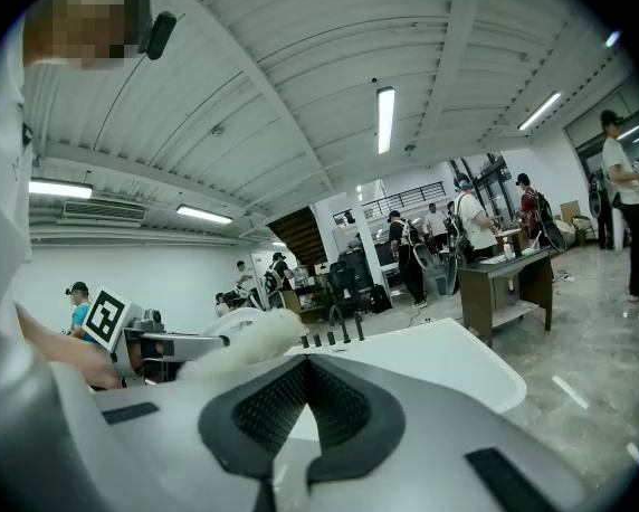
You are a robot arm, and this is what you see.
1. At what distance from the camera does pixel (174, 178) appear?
1.69 m
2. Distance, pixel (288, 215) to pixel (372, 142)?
2.56 m
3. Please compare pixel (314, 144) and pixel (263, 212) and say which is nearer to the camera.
pixel (314, 144)
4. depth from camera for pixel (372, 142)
2.60 m
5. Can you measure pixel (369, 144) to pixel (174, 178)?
3.01 m
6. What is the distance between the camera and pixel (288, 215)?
4.30 m
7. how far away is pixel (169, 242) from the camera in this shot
2.59 m
